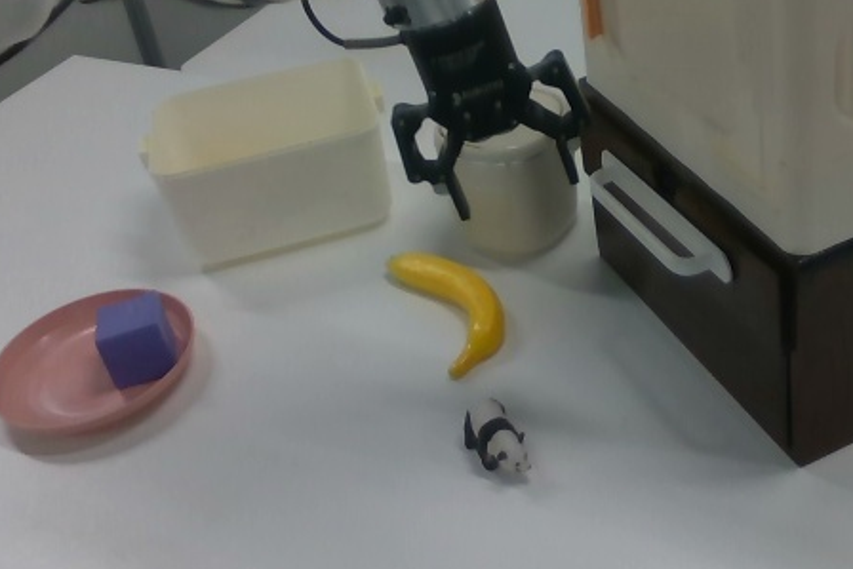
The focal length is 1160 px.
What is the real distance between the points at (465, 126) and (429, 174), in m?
0.055
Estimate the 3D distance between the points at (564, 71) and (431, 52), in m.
0.103
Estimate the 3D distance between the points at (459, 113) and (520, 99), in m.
0.047
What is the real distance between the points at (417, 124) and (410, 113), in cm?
1.1
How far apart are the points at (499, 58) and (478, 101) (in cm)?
4.5
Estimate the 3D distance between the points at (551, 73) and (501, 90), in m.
0.040
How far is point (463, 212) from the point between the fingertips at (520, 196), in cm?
4.8
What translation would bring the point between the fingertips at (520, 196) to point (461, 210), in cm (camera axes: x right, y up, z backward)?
-4.7, -1.0, 1.0
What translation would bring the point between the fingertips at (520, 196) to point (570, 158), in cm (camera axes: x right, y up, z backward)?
3.9, 3.0, 2.4
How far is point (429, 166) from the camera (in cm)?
90.3
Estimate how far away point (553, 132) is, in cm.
88.7
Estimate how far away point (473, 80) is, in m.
0.838
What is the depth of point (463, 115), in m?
0.869
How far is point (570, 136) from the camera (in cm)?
88.9
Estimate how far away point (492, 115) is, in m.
0.879
